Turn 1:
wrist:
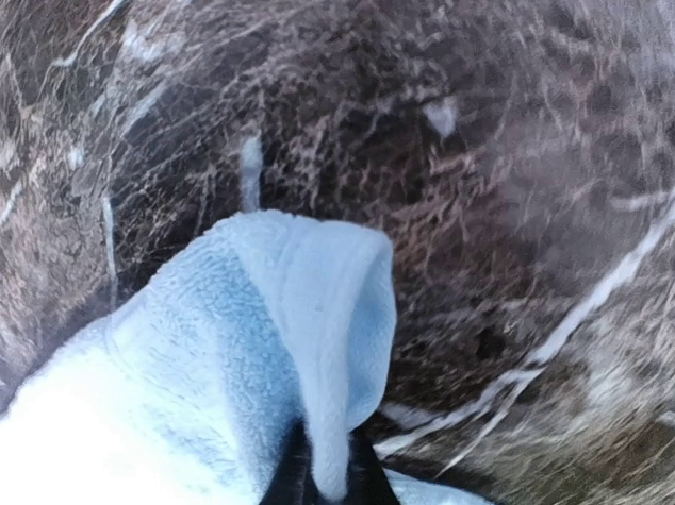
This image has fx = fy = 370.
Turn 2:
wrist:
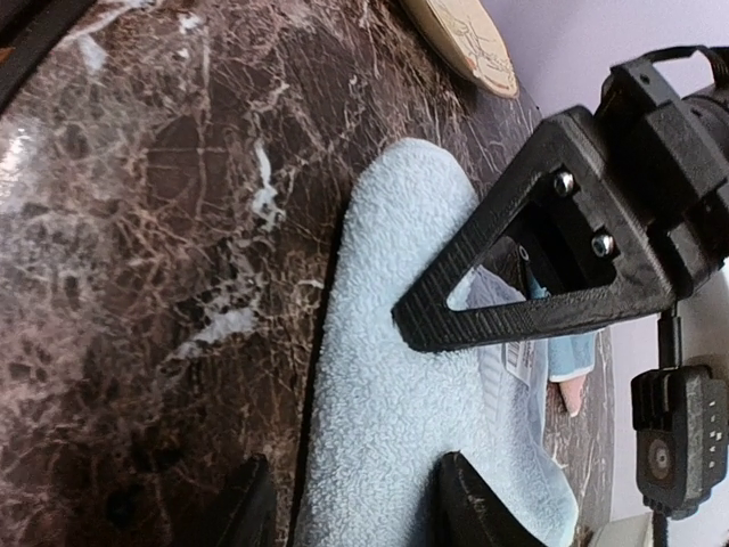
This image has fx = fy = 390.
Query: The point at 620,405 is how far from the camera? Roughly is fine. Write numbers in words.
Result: Five hundred two millimetres
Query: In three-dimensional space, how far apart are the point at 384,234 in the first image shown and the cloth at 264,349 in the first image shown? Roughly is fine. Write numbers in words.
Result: Forty millimetres
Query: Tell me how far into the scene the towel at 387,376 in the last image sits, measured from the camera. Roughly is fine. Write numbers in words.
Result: One hundred six millimetres
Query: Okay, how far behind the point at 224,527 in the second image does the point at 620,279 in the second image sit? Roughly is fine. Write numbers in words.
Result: Twenty-nine millimetres
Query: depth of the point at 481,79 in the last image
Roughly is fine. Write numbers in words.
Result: Two hundred forty-seven millimetres
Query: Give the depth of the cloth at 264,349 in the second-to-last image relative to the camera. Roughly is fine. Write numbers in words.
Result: Eighty-six millimetres
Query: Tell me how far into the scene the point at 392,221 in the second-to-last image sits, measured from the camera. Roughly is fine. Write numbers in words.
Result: Eighty-two millimetres
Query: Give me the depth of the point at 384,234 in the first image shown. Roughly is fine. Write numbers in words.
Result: Eighty-three millimetres
